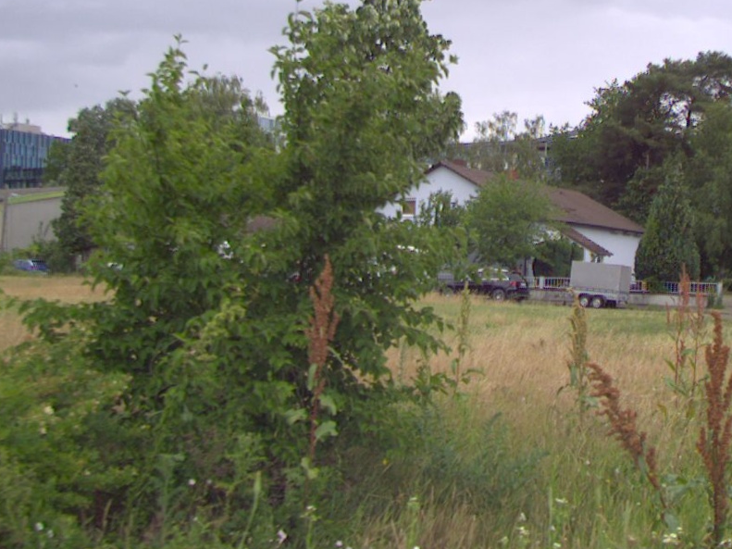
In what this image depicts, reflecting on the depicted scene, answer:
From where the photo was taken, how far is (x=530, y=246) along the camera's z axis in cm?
4728

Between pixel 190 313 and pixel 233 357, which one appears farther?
pixel 190 313

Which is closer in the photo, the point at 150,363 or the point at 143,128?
the point at 143,128

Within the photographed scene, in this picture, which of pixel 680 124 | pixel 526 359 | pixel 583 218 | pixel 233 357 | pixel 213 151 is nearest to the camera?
pixel 233 357

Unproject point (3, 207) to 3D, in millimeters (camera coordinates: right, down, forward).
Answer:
(-2660, -470, 6999)

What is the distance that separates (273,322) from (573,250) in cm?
4734

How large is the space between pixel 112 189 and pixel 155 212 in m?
0.62

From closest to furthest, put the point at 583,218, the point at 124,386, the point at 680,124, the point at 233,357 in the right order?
the point at 124,386
the point at 233,357
the point at 583,218
the point at 680,124

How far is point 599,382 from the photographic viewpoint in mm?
7852

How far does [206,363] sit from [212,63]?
1986 millimetres

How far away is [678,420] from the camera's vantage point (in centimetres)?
629

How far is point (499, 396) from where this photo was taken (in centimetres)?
701

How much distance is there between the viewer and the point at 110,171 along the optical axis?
17.4 feet

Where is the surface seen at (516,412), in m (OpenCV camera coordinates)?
(1.09, 0.96, 6.56)

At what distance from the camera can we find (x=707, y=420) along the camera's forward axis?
6.43 metres

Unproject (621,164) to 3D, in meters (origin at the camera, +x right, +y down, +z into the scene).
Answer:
(22.14, -9.18, 78.05)

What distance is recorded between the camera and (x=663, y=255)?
140ft

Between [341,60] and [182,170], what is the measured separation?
3.81 feet

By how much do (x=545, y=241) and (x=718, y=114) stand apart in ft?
90.6

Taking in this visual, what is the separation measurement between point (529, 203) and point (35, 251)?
45152 mm

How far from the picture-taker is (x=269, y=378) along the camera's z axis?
4.88 m

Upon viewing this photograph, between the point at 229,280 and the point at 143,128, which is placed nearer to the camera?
the point at 143,128

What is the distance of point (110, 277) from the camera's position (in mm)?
4988
